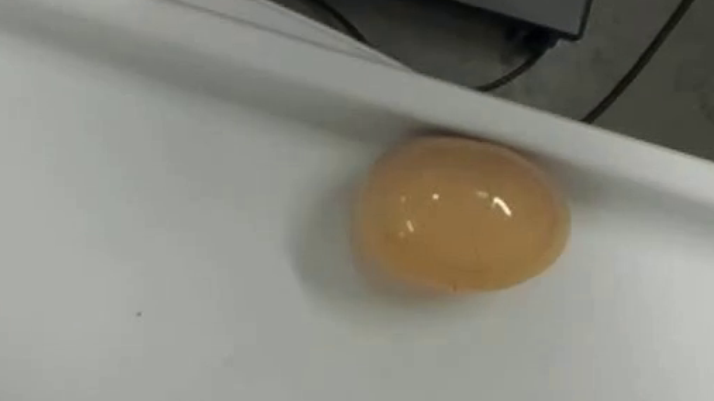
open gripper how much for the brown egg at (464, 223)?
6.4 cm, roughly.
